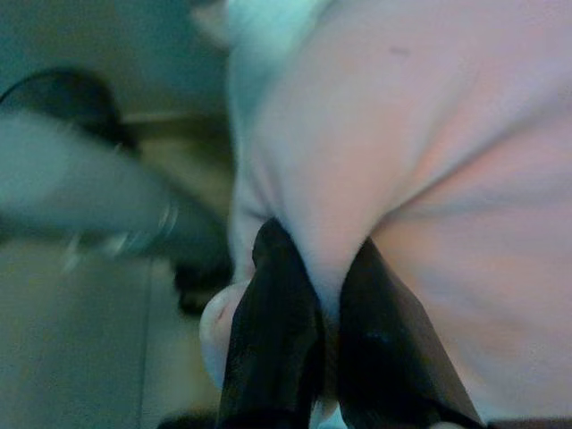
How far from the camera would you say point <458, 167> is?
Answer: 9.1 centimeters
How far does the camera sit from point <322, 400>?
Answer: 6.9 centimeters
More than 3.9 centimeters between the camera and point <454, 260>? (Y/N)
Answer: Y
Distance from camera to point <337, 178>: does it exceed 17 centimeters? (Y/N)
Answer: N
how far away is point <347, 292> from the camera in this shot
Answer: 6.5 centimeters
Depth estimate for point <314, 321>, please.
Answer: 6.2 centimeters
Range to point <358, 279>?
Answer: 6.6 centimeters
